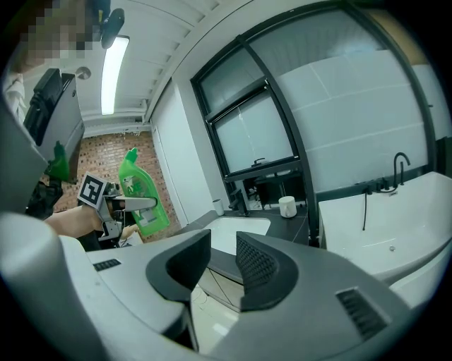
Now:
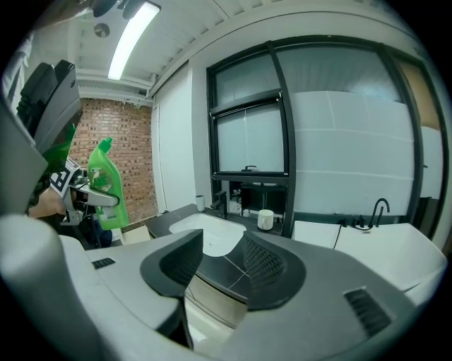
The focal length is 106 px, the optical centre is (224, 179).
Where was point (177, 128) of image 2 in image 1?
[179, 143]
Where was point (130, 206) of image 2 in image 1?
hidden
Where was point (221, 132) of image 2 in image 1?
[221, 135]
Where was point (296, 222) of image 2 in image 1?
[320, 203]
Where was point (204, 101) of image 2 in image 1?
[197, 111]
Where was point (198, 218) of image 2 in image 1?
[219, 223]
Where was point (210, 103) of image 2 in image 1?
[204, 111]
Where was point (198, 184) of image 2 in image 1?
[213, 190]
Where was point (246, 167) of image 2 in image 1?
[255, 161]
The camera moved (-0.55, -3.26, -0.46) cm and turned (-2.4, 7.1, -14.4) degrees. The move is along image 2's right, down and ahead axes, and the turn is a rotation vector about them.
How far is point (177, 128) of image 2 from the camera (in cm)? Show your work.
In image 1: (179, 143)
Lens distortion: too large to triangulate
Depth ≈ 124.5 cm
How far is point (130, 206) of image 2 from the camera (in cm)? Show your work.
In image 1: hidden, so can't triangulate
Depth ≈ 155.6 cm
